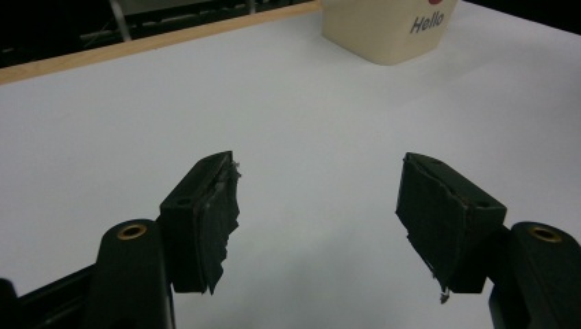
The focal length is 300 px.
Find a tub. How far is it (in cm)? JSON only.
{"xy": [391, 32], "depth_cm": 36.3}
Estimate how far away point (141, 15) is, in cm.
165.4
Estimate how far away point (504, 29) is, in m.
0.51
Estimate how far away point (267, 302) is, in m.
0.17
